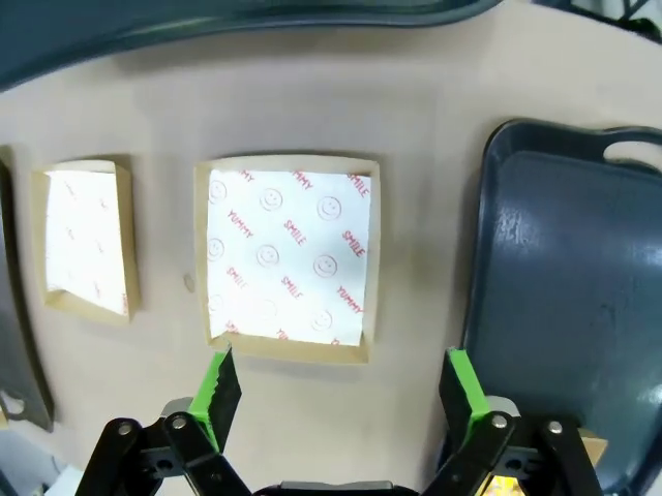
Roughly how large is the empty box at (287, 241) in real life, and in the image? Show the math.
True span ≈ 15.8 cm
Endpoints: (287, 154), (287, 358)
Apparent span = 358 - 154 = 204 px
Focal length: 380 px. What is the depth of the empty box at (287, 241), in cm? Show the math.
Distance = focal length · true span / apparent span = 380 · 15.8 / 204 = 29.4 cm
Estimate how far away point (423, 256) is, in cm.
26.9
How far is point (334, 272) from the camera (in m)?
0.282
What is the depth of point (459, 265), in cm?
26.5
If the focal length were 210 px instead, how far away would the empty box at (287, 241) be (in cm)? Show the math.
Distance = focal length · true span / apparent span = 210 · 15.8 / 204 = 16.3 cm
